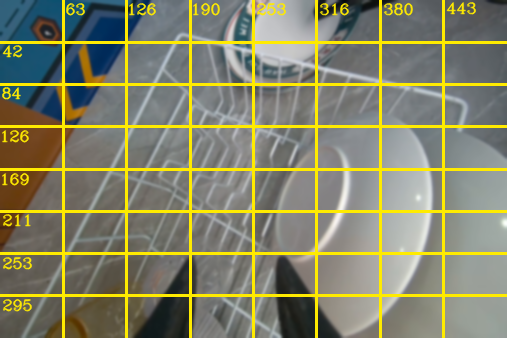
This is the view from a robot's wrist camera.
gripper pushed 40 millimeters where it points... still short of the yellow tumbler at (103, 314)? Yes
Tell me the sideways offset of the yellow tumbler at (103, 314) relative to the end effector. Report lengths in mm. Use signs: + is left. 158
